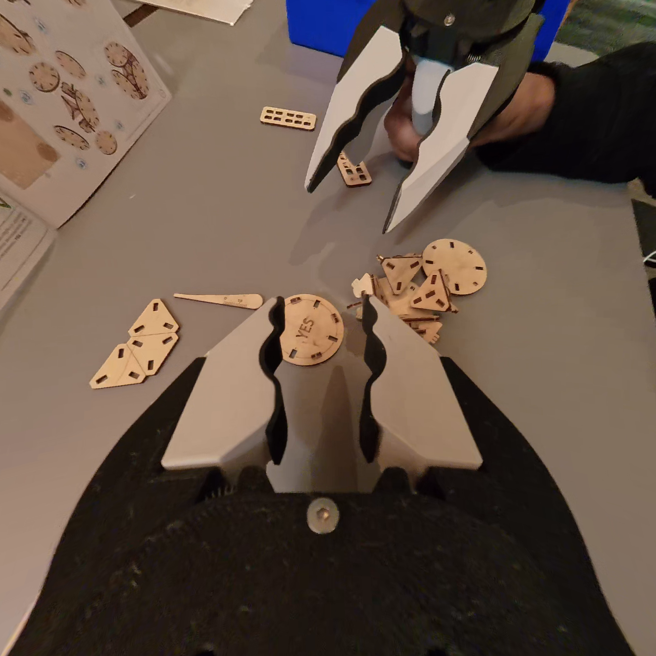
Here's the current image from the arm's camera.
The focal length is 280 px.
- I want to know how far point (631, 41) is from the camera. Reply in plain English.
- In camera coordinates, point (631, 41) has a depth of 2.139m.
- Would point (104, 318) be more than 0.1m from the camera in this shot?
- Yes.
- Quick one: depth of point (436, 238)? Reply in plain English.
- The photo places point (436, 238) at a depth of 0.236m.
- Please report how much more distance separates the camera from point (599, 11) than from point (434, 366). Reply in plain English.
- The camera's distance to point (599, 11) is greater than its distance to point (434, 366) by 2.219m.
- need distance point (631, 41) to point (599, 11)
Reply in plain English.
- Taking depth into account, point (631, 41) and point (599, 11) are 0.469m apart.
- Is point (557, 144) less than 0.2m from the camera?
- No.
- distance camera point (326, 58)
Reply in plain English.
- From the viewpoint of this photo, point (326, 58) is 0.333m away.
